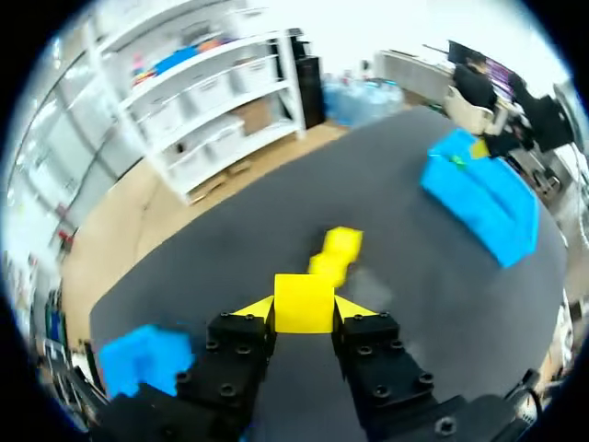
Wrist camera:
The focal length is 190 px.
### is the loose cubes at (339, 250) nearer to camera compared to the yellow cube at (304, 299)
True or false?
false

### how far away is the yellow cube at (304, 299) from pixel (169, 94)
Just about 174.8 centimetres.

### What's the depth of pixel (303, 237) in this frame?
That's 26.2 centimetres.

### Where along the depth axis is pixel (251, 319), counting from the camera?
The camera is 8.4 centimetres from pixel (251, 319).

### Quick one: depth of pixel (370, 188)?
The depth is 29.4 centimetres.

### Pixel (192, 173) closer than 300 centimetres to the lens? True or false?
true

